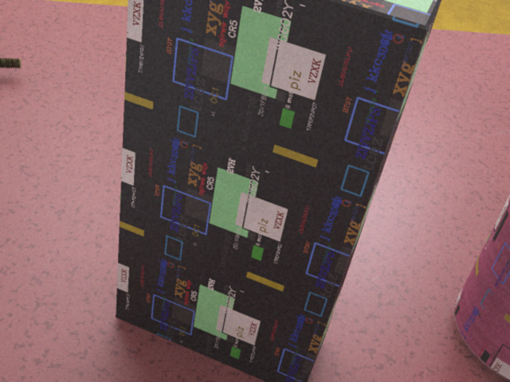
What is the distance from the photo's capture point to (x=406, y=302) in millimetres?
361

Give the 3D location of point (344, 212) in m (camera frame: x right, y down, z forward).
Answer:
(0.032, 0.008, 0.237)

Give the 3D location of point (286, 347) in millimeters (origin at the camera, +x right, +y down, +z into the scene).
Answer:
(14, 68, 288)

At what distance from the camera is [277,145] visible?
9.11 inches

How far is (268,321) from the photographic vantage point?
28.3cm

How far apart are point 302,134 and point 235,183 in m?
0.036

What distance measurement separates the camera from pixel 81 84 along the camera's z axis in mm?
480

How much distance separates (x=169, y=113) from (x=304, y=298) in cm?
9.1

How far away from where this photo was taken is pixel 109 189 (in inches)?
15.56

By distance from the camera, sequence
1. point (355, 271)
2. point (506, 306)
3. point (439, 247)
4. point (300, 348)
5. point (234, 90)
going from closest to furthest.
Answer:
1. point (234, 90)
2. point (300, 348)
3. point (506, 306)
4. point (355, 271)
5. point (439, 247)

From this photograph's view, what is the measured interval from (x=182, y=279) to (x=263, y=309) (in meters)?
0.037

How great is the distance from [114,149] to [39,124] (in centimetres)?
5.4

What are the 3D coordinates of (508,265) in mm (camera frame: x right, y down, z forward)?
(116, 34, 304)

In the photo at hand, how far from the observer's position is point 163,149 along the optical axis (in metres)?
0.252

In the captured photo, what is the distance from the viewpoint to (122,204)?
276 mm

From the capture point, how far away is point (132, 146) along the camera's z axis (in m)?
0.256

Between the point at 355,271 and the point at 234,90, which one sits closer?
the point at 234,90

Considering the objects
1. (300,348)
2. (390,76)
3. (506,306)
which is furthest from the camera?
(506,306)

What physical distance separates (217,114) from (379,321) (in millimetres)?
168

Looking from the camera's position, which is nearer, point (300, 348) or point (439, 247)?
point (300, 348)

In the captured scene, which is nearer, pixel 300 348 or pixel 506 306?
pixel 300 348

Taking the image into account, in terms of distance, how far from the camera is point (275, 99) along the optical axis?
8.73 inches

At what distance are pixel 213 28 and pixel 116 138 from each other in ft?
0.770
